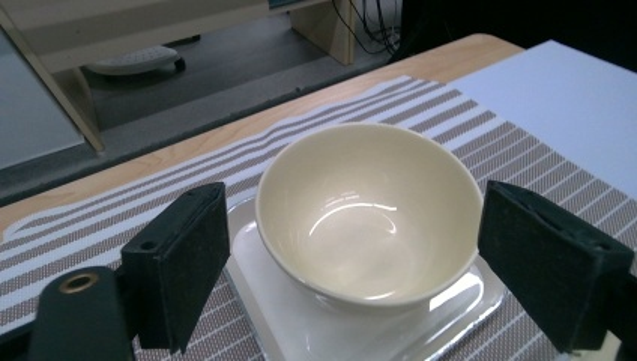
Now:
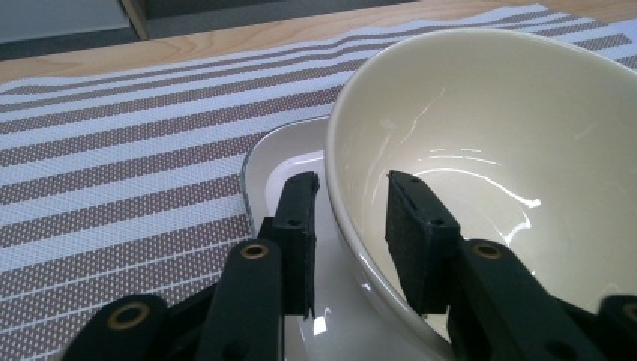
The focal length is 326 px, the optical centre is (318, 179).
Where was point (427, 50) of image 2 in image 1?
[307, 144]
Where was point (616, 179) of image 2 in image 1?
[433, 191]
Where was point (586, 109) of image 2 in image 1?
[405, 155]
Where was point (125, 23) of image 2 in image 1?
[80, 140]
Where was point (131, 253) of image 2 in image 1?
hidden
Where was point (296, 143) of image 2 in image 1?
[247, 214]
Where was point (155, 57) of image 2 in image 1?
[132, 175]
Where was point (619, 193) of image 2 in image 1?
[436, 198]
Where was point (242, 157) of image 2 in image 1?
hidden
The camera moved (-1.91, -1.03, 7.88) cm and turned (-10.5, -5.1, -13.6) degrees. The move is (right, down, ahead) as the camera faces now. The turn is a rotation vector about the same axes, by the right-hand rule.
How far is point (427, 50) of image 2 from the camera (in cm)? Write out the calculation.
In image 1: (307, 144)
Lens distortion: small
With the camera's turn undone = (307, 144) rotated by (10.5, 5.1, 13.6) degrees = (352, 84)
Parallax in x = 352 - 427 = -75 px
Pixels from centre = 352 - 318 = 34 px
Depth = (focal length · move right - pixels from centre · move ahead) / parallax = (326 · (-1.91) - 34 · 7.88) / (-75) = (-622.66 - 267.92) / (-75) = -890.58 / (-75) = 11.9 cm
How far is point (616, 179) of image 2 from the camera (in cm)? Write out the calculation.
In image 1: (433, 191)
Lens distortion: small
With the camera's turn undone = (433, 191) rotated by (10.5, 5.1, 13.6) degrees = (468, 162)
Parallax in x = 468 - 616 = -148 px
Pixels from centre = 468 - 318 = 150 px
Depth = (focal length · move right - pixels from centre · move ahead) / parallax = (326 · (-1.91) - 150 · 7.88) / (-148) = (-622.66 - 1182) / (-148) = -1804.66 / (-148) = 12.2 cm
